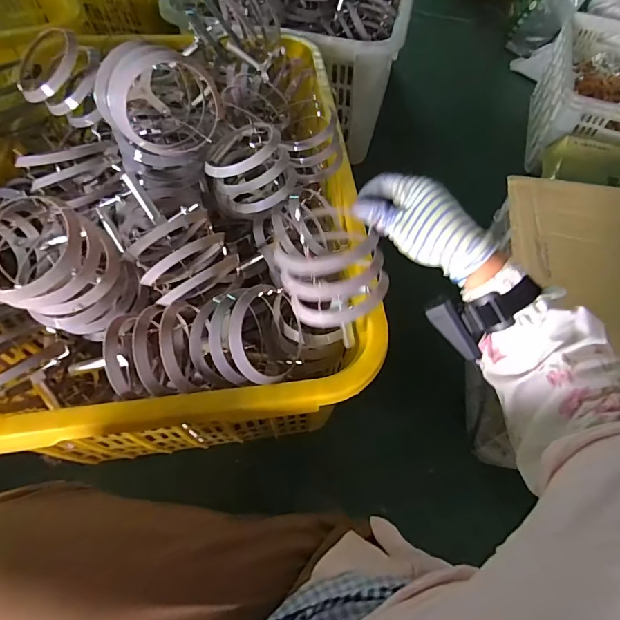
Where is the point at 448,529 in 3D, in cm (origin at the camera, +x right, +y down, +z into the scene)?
(25.8, 39.4, 78.5)

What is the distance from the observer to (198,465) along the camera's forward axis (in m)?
0.84

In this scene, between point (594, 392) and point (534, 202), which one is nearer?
point (594, 392)

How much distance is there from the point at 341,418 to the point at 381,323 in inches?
14.07

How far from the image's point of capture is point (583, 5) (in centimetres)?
131.6

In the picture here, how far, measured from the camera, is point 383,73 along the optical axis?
0.98m

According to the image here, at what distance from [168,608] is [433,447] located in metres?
0.57

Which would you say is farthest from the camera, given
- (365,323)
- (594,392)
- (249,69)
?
(249,69)

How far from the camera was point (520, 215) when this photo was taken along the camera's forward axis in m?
0.76

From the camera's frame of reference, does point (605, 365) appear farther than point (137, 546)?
No

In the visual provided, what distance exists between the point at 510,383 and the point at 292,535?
265mm

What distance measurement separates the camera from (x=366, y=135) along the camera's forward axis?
1.16 metres

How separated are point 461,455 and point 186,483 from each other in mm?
520

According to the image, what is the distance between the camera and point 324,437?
2.679 feet

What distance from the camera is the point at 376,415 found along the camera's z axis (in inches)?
33.14

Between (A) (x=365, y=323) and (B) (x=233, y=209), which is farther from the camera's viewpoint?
(B) (x=233, y=209)

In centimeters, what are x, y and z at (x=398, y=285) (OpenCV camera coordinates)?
(18.5, -5.2, 83.7)

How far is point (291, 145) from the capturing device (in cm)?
63.2

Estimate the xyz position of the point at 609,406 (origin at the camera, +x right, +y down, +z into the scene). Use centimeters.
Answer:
(23.4, 7.4, 31.4)

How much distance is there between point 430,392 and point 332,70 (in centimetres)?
78.0

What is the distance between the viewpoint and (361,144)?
1.17 metres

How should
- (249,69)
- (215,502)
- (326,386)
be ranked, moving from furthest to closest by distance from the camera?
(215,502) → (249,69) → (326,386)

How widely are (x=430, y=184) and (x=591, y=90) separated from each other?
120.5 centimetres
